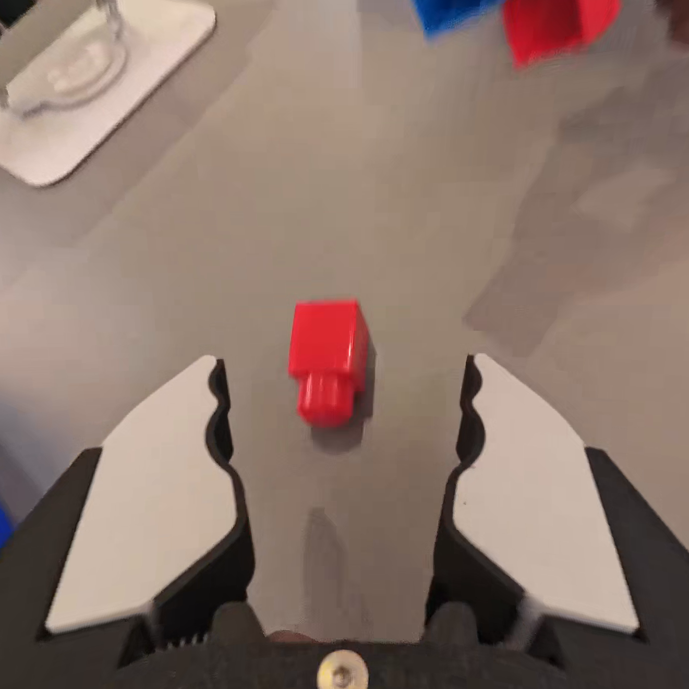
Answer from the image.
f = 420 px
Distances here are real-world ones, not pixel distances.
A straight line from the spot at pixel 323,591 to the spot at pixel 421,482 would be 6.6cm long.
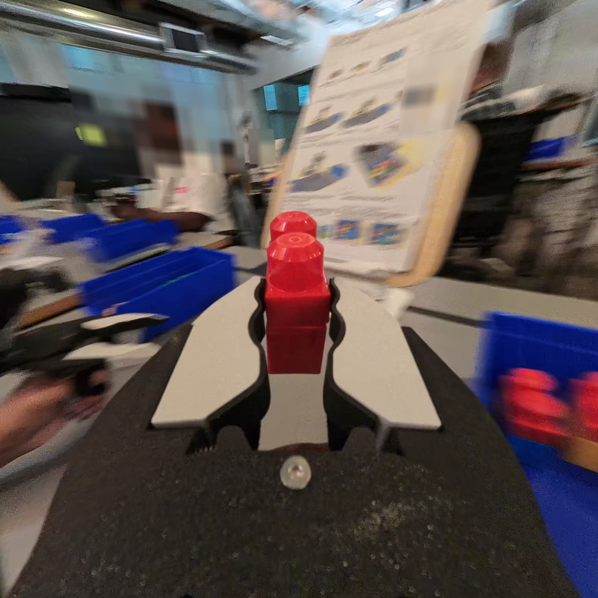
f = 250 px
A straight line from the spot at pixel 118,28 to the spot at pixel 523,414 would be 567.7cm long.
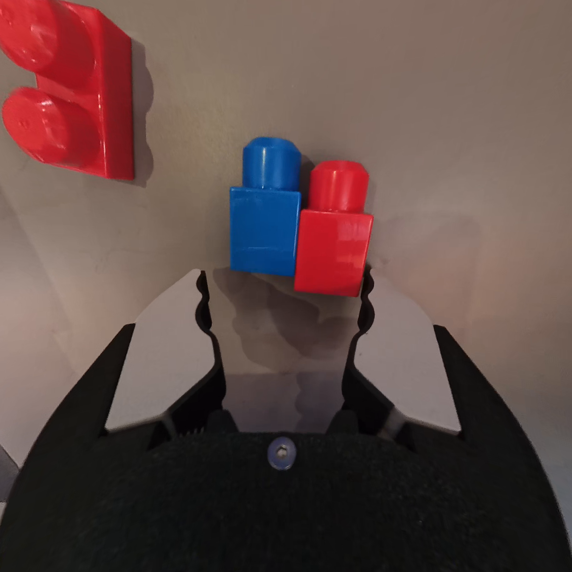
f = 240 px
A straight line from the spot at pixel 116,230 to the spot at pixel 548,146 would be 23.2cm long.
